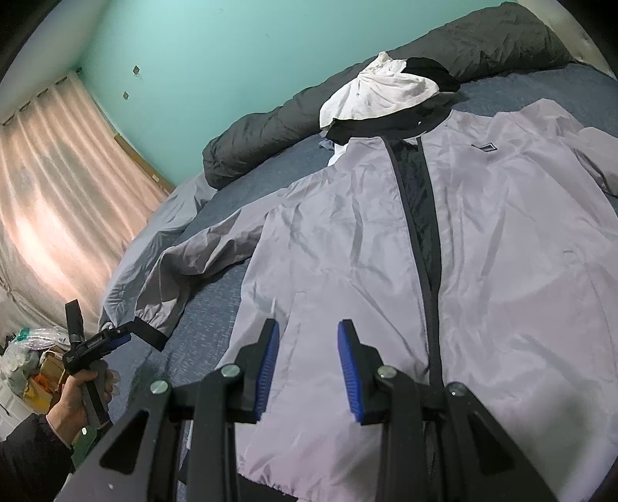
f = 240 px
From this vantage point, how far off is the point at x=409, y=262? About 0.209 metres from the camera.
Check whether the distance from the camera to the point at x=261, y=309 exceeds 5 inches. yep
